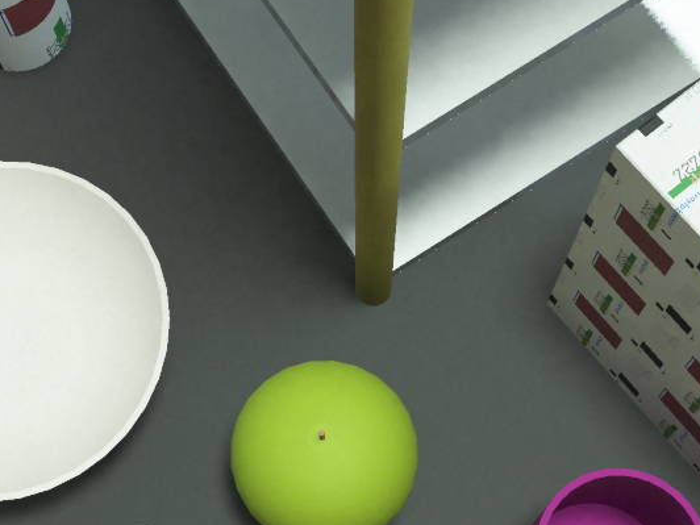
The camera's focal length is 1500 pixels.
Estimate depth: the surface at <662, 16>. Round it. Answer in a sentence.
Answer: Along the camera's viewing axis, the surface at <662, 16> is 75cm out.
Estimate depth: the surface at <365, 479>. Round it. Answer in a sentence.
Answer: The z-distance from the camera to the surface at <365, 479> is 62cm.
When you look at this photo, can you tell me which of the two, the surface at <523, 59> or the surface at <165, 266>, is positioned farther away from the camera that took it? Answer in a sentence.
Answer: As for the surface at <523, 59> and the surface at <165, 266>, the farther away is the surface at <165, 266>.
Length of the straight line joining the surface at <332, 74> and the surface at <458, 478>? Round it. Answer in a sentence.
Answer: As the crow flies, the surface at <332, 74> to the surface at <458, 478> is 22cm.
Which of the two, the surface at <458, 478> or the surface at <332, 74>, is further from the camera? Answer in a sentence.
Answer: Seen from the camera, of the surface at <458, 478> and the surface at <332, 74> the further one is the surface at <458, 478>.
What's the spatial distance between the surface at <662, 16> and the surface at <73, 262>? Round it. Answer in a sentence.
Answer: Going straight from the surface at <662, 16> to the surface at <73, 262> covers 32cm.
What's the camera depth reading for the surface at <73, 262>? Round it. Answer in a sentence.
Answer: The photo places the surface at <73, 262> at a depth of 71cm.
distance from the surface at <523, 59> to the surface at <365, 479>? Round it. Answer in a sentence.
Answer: Taking depth into account, the surface at <523, 59> and the surface at <365, 479> are 19cm apart.
